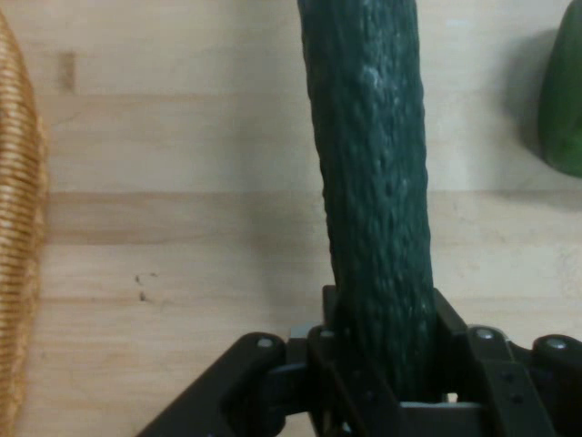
Operator: Which object has the greater depth, the cucumber at x=372, y=182 or the spot at pixel x=321, y=263? Use a full sentence.
Robot: Measured from the camera, the farther of the cucumber at x=372, y=182 and the spot at pixel x=321, y=263 is the spot at pixel x=321, y=263.
Operator: Camera distance of the spot at pixel x=259, y=82? Use a full sentence.
Robot: Seen from the camera, the spot at pixel x=259, y=82 lies at a depth of 247mm.
Operator: Measure the spot at pixel x=290, y=59 to the cucumber at x=372, y=182, straight line. Use a full sentence.
Robot: The straight-line distance between the spot at pixel x=290, y=59 and the cucumber at x=372, y=182 is 130mm.
Operator: depth check: the spot at pixel x=86, y=178 vs the spot at pixel x=550, y=349, which is farther
Use a full sentence.
Robot: Looking at the spot at pixel x=86, y=178 and the spot at pixel x=550, y=349, the one further back is the spot at pixel x=86, y=178.
